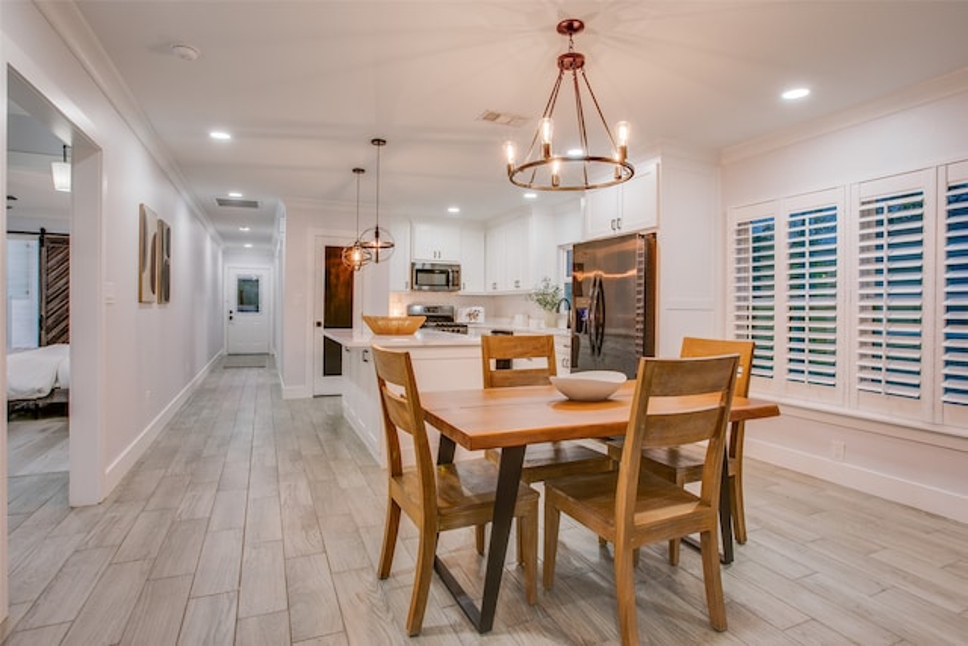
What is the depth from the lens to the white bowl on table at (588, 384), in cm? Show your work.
Edge pixels: (551, 384), (626, 381)
True span across the line of sight ≈ 30.1 cm
Span in pixels = √((626 - 551)² + (384 - 381)²) = 75 px
Focal length ≈ 510 px
Distance from the camera = focal length · true span / span in pixels = 510 · 30.1 / 75 = 204.7 cm
